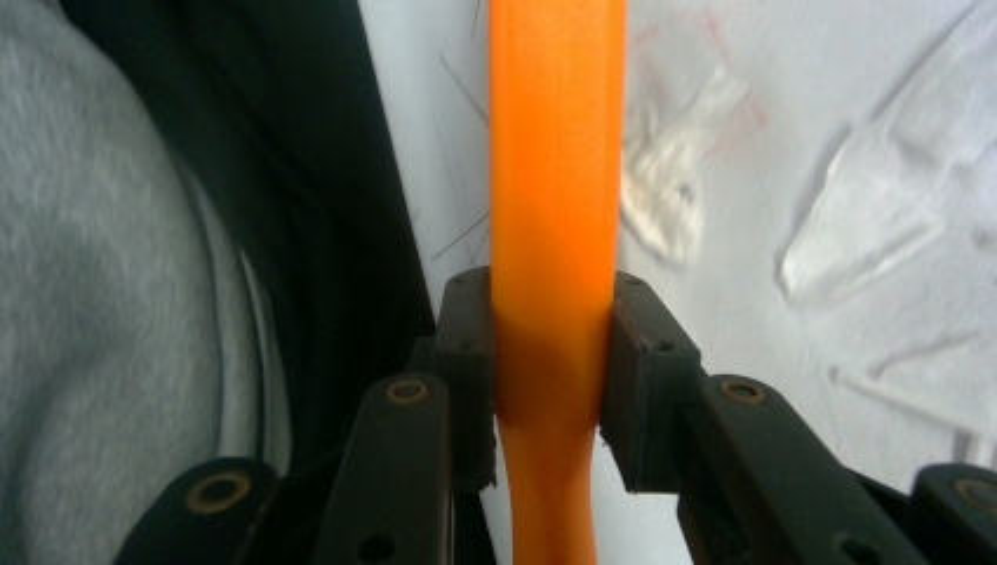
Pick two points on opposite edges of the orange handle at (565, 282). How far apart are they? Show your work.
Actual size ~ 2.1 cm
Edges: (492, 282), (612, 282)
Apparent size = 612 - 492 = 120 px
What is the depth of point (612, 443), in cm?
8.8
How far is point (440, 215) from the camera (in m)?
0.167
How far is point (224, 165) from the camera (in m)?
0.186
